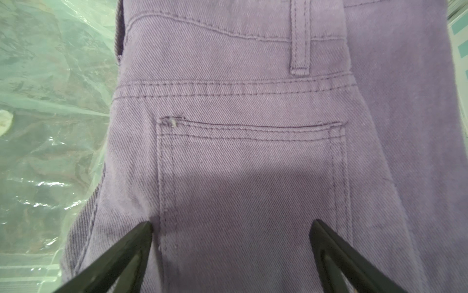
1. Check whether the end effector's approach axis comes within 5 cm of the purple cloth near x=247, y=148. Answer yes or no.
yes
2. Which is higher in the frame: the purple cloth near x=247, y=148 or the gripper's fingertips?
the purple cloth near x=247, y=148
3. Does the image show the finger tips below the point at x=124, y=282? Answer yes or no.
no
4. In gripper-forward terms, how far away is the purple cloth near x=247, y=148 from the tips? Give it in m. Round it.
0.03 m
